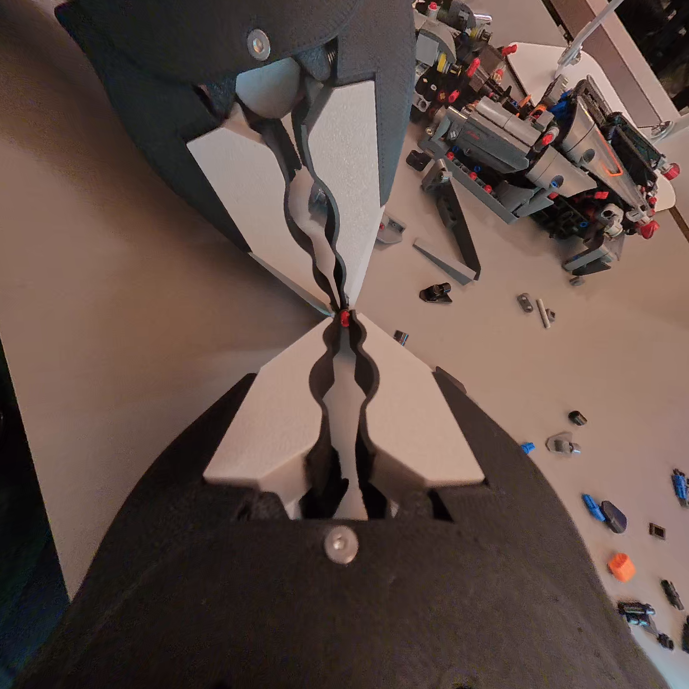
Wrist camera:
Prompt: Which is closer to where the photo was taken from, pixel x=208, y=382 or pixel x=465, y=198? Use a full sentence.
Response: Measured from the camera, the closer of pixel x=208, y=382 and pixel x=465, y=198 is pixel x=208, y=382.

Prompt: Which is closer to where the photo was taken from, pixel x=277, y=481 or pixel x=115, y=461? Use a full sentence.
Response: Measured from the camera, the closer of pixel x=277, y=481 and pixel x=115, y=461 is pixel x=277, y=481.

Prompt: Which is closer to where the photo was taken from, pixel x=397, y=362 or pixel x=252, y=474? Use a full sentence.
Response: Measured from the camera, the closer of pixel x=397, y=362 and pixel x=252, y=474 is pixel x=252, y=474.

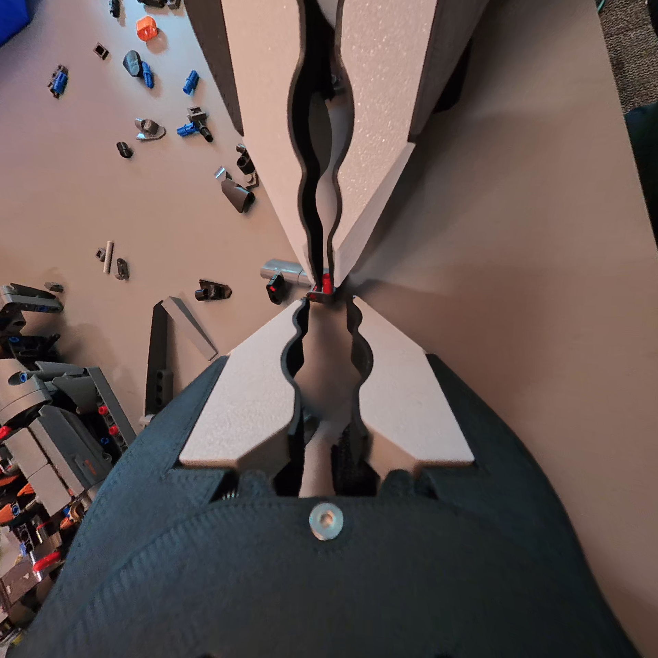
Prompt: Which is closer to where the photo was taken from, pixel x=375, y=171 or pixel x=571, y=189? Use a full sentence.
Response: Measured from the camera, the closer of pixel x=375, y=171 and pixel x=571, y=189 is pixel x=375, y=171.

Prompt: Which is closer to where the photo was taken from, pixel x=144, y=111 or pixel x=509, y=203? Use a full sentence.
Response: Measured from the camera, the closer of pixel x=144, y=111 and pixel x=509, y=203 is pixel x=509, y=203.

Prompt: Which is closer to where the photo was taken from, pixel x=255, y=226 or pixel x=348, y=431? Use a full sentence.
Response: Measured from the camera, the closer of pixel x=255, y=226 and pixel x=348, y=431 is pixel x=348, y=431.

